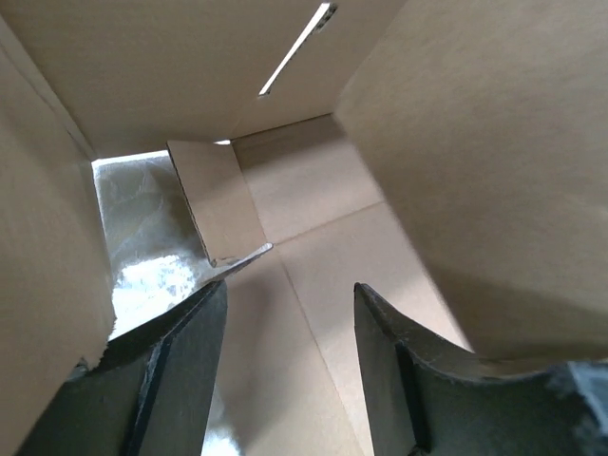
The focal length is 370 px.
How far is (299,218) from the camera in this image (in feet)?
0.67

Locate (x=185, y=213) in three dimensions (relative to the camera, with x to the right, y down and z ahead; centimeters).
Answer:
(-6.2, -0.9, 18.5)

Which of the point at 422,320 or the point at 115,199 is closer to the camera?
the point at 115,199

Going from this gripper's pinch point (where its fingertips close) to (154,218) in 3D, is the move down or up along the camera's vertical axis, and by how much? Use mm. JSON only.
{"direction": "up", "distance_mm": 30}

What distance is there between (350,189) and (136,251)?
12.1 centimetres

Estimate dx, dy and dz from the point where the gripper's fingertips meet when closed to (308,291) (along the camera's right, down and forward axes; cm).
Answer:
(0.7, 0.8, 5.1)

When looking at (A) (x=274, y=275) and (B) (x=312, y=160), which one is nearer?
(A) (x=274, y=275)

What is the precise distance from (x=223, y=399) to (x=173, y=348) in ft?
0.32

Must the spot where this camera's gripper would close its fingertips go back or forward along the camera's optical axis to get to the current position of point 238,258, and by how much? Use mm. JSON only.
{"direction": "forward", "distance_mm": 33}

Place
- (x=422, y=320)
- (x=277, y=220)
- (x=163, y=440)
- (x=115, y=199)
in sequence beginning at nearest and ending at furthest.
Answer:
(x=163, y=440) < (x=115, y=199) < (x=277, y=220) < (x=422, y=320)

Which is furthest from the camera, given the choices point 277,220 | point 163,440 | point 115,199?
point 277,220

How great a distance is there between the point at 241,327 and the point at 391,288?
0.09 metres

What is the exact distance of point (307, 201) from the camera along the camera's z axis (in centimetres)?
20.9

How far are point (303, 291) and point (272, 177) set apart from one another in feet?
0.21

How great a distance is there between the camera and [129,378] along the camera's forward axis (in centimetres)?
6.8

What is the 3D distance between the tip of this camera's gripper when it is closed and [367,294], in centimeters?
3.4

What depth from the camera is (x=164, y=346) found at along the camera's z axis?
0.09 meters

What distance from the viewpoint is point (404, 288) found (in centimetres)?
22.3

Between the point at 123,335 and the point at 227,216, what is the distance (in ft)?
0.30

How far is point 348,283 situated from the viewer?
209 millimetres

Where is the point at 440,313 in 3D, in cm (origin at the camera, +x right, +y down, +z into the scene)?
(8.1, 5.1, 22.9)

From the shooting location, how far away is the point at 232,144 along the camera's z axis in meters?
0.20

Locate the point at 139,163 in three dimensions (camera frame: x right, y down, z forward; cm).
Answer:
(-8.4, -3.3, 18.2)

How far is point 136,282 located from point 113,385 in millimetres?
118

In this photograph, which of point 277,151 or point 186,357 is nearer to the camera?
point 186,357

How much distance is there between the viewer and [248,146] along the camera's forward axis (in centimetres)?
20.1

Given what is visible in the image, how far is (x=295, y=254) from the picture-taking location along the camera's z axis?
201mm
